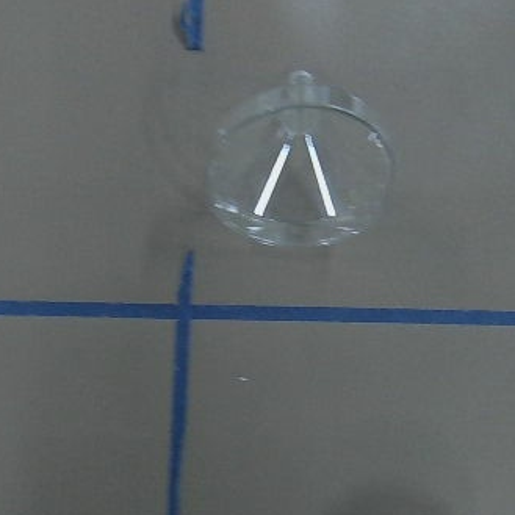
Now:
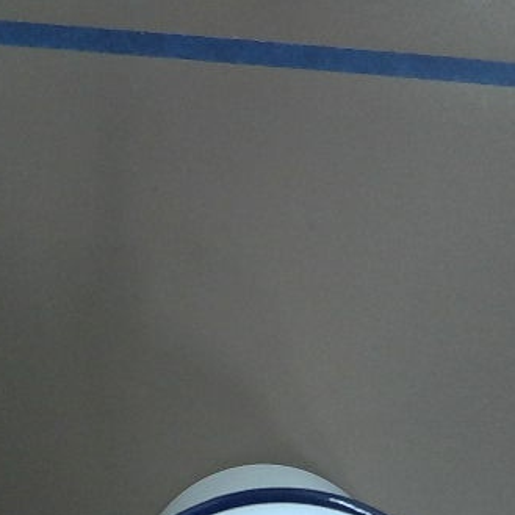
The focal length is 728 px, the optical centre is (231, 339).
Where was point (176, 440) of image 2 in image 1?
out of view
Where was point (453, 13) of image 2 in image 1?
out of view
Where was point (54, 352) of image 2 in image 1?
[339, 505]
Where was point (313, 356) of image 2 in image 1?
[489, 496]
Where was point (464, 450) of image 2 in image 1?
out of view
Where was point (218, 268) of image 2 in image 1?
[431, 448]
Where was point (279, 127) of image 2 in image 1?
[460, 361]
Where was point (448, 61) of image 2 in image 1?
out of view
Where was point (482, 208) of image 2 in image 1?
out of view
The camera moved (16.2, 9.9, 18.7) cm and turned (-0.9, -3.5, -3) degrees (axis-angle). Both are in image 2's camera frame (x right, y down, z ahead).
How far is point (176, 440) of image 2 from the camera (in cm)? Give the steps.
In image 1: out of view, so can't triangulate
Depth ≈ 28.0 cm
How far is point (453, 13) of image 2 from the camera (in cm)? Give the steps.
In image 1: out of view, so can't triangulate
Depth ≈ 28.9 cm
